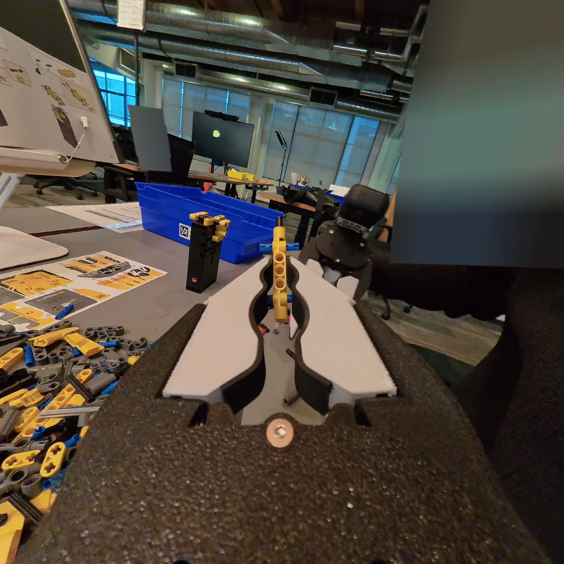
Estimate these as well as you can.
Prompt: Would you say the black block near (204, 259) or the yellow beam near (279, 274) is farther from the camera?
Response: black block

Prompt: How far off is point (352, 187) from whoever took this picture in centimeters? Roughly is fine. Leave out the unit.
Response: 24

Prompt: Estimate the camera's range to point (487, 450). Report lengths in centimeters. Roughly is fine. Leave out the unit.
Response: 21

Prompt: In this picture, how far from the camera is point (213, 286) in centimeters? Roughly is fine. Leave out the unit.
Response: 39

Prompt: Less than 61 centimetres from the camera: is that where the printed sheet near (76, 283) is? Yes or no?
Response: yes

